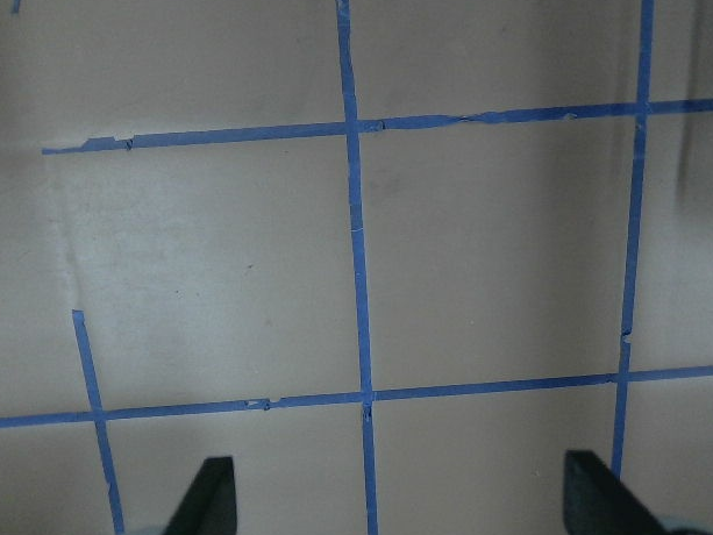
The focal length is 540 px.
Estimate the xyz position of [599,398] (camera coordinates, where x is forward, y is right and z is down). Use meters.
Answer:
(0.508, 0.229, 0.123)

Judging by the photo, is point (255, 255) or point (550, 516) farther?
point (550, 516)

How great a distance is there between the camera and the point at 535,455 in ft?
1.71

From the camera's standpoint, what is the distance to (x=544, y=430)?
1.689 ft

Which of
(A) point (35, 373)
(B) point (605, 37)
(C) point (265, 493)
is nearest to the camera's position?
(B) point (605, 37)

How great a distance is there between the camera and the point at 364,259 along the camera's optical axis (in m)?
0.47

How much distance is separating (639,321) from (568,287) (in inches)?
3.00

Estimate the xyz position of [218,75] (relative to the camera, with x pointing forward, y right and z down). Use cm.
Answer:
(42.7, -10.9, -15.2)

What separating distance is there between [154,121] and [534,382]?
402 millimetres

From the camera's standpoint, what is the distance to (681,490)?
0.54m

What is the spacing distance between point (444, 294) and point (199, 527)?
0.38 m

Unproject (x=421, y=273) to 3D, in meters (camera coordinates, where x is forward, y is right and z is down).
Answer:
(0.473, 0.057, 0.006)

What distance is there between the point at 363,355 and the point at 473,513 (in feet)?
0.67

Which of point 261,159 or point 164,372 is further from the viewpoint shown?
point 164,372

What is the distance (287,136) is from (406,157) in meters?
0.10

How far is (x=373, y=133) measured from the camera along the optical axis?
17.42 inches

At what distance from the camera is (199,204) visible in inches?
17.76

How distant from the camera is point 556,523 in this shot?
21.29 inches

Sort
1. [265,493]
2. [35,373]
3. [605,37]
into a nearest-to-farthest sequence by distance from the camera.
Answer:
[605,37] → [35,373] → [265,493]

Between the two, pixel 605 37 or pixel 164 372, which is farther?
pixel 164 372

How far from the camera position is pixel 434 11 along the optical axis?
422mm

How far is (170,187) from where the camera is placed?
447 millimetres

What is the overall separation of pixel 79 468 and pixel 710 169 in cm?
62.6
